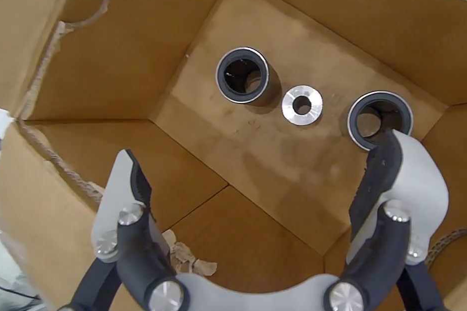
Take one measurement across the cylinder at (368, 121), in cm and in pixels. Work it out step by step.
True span ≈ 5.2 cm
Edge pixels: (347, 130), (408, 105)
Span in pixels = sqrt((408 - 347)^2 + (130 - 105)^2) = 66 px
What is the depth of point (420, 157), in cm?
8.4
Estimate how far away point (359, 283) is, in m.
0.061
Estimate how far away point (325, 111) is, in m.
0.270
